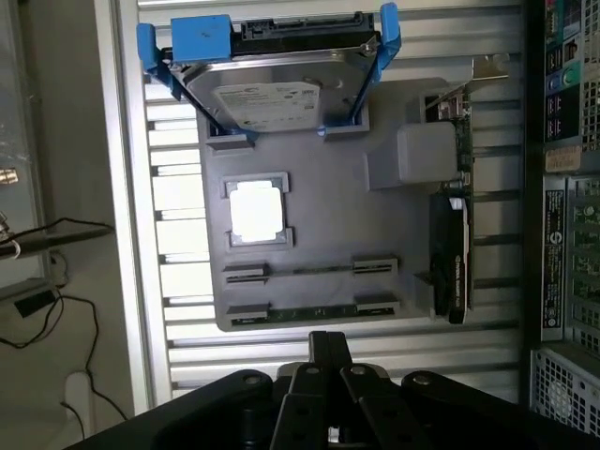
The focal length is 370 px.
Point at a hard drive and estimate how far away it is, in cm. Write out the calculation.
Position in the image: (274, 75)
Endpoints: (160, 81), (386, 65)
Apparent size = √((386 - 160)² + (81 - 65)²) = 227 px
Physical size ≈ 11.4 cm
Distance from the camera = focal length · physical size / apparent size = 370 · 11.4 / 227 = 18.6 cm
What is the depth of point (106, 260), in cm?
119.9
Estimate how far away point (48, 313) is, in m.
1.222
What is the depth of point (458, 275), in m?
0.252
